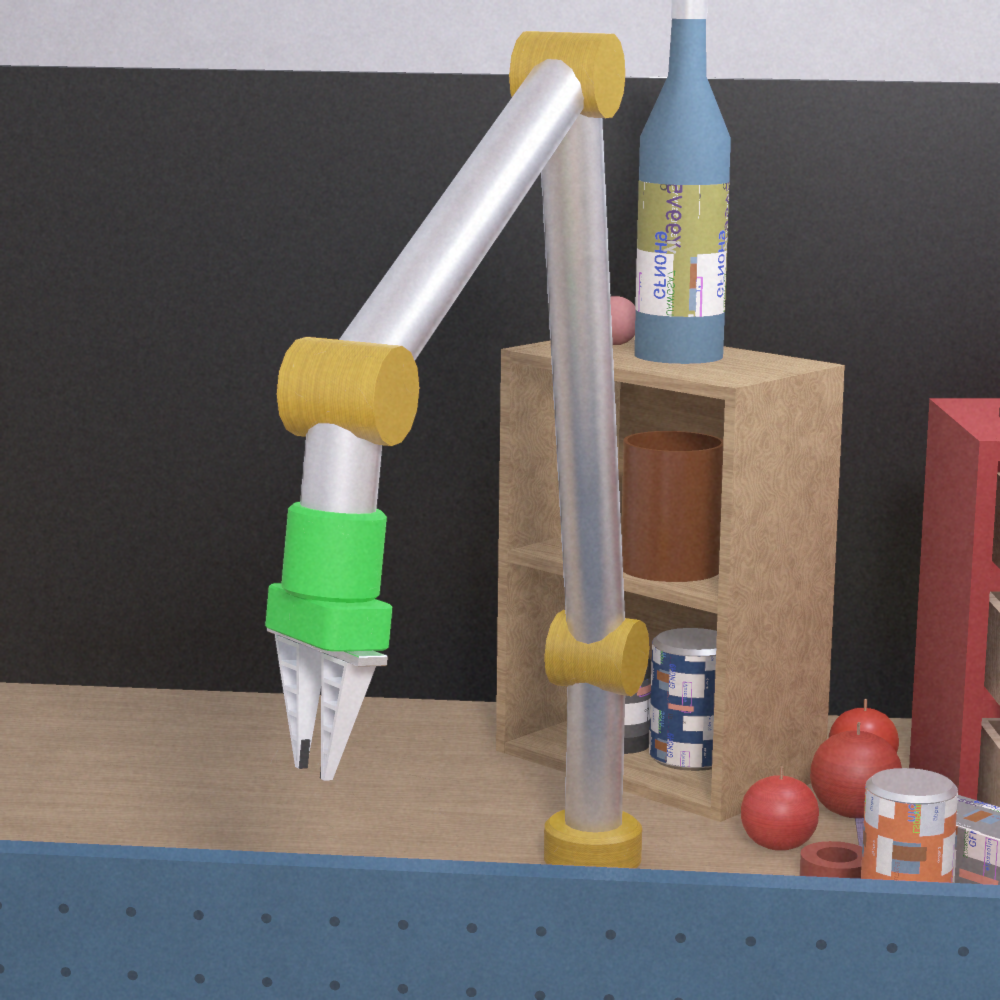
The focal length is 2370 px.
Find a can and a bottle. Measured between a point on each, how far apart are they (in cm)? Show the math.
Can: pixel (683, 698), depth: about 204.9 cm
Bottle: pixel (683, 207), depth: about 197.0 cm
Difference in the image plane: about 41.4 cm
Depth difference = 204.9 - 197.0 = 7.9 cm
Straight-line distance = sqrt(difference in the image plane^2 + depth difference^2) = sqrt(41.4^2 + 7.9^2) = 42.1 cm
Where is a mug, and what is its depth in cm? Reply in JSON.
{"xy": [671, 505], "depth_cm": 198.2}
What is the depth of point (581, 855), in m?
1.844
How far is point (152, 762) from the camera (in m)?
2.101
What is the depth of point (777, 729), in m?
2.017
